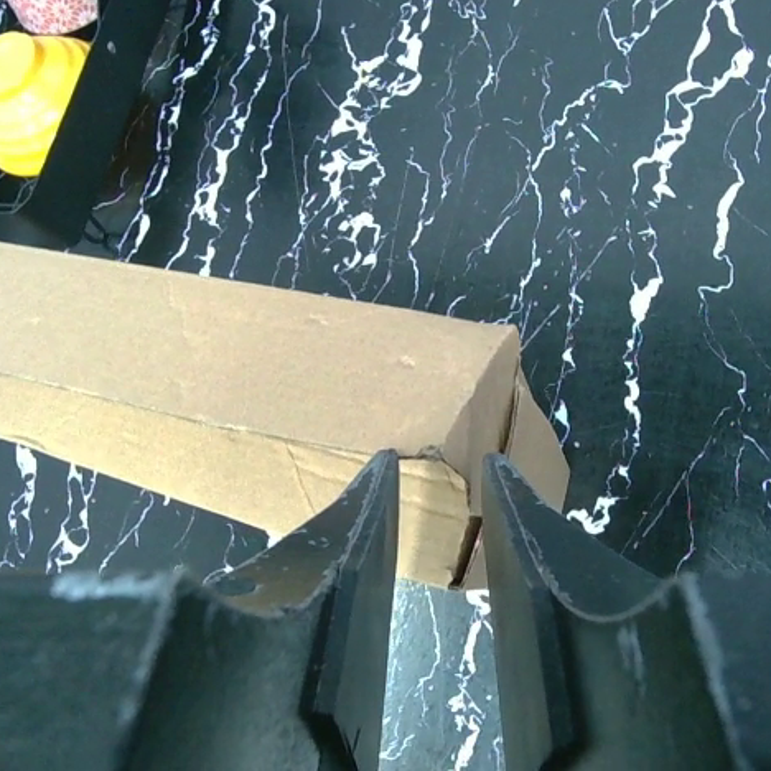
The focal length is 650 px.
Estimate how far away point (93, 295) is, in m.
0.223
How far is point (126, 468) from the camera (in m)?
0.205
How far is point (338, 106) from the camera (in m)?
0.463
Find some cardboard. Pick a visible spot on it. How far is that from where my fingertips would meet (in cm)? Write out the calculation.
Where the fingertips would meet: at (438, 467), depth ≈ 14.9 cm
Cardboard: at (236, 399), depth ≈ 17.9 cm
Forward = object depth - fingertip depth = 17.9 - 14.9 = 3.0 cm
Right of the fingertips ≈ -5.6 cm
Down from the fingertips ≈ -1.5 cm
Straight-line distance = sqrt(forward^2 + right^2 + down^2) = sqrt(3.0^2 + (-5.6)^2 + (-1.5)^2) = 6.5 cm
